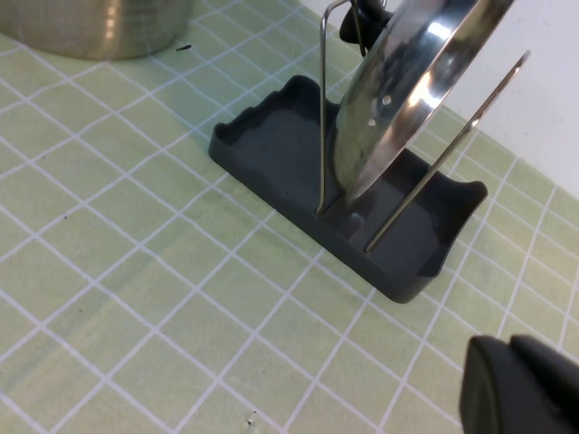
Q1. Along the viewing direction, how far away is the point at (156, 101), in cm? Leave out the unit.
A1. 44.5

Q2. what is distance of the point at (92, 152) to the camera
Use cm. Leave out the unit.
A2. 39.2

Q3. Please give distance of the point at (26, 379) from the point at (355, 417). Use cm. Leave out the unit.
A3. 18.8

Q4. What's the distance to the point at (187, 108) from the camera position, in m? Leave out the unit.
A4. 0.452

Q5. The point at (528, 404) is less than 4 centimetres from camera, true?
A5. No

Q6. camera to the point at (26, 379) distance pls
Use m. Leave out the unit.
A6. 0.288

